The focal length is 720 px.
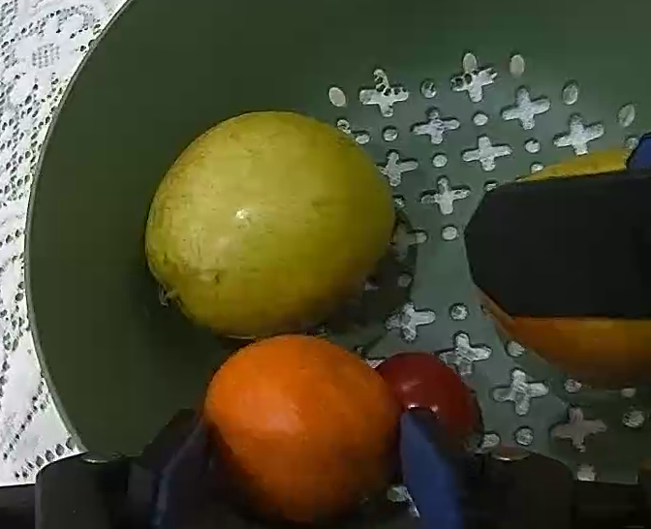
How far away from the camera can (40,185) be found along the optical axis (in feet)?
0.586

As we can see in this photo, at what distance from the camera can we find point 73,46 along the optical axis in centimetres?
31.4

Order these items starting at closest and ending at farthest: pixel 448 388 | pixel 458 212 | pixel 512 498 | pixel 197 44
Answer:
pixel 512 498 → pixel 448 388 → pixel 197 44 → pixel 458 212

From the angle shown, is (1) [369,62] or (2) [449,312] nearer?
(2) [449,312]

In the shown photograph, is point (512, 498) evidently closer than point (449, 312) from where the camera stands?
Yes

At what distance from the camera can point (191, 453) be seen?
0.129 meters

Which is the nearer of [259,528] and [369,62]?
[259,528]

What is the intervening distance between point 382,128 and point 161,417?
0.129 m

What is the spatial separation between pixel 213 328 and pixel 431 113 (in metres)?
0.112

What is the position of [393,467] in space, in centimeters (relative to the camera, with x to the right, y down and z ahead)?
(1.5, 4.5, 15.5)

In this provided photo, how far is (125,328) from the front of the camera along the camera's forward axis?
0.187 meters

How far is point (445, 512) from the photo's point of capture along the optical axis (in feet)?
0.350

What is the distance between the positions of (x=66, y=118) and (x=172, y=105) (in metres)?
0.036

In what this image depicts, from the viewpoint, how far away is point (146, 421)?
0.560ft

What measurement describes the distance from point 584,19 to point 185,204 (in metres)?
0.135

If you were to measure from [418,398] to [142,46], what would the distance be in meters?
0.125

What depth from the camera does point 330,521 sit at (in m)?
0.153

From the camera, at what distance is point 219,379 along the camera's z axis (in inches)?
6.11

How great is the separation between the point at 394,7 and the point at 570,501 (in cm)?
18.3

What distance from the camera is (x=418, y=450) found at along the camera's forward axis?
128mm

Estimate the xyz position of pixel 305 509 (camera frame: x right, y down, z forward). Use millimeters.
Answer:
(-4, 51, 146)

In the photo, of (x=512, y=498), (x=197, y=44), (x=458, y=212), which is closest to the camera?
(x=512, y=498)

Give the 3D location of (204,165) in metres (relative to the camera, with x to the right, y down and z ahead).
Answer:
(-0.032, -0.026, 0.189)
